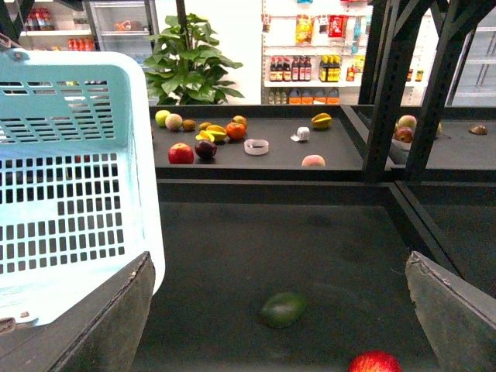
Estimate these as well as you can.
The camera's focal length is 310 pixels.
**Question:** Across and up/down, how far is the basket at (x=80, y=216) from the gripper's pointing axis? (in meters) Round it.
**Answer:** left: 0.25 meters, then down: 0.19 meters

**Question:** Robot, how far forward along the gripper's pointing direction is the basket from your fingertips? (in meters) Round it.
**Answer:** 0.29 meters

